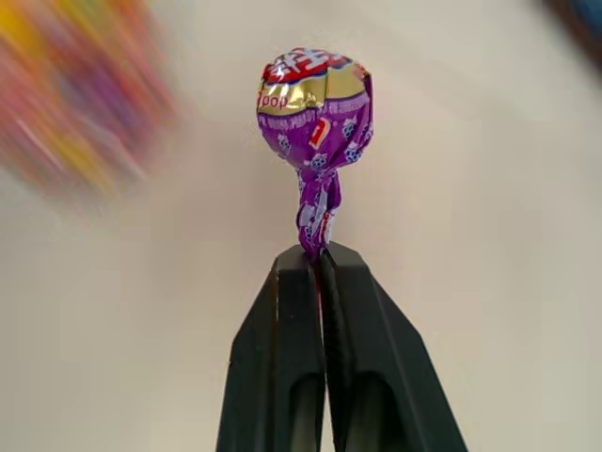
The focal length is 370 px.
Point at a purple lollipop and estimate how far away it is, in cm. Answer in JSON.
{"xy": [315, 98], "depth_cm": 8.1}
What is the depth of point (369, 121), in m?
0.086
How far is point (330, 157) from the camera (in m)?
0.084
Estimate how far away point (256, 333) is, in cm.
6.6
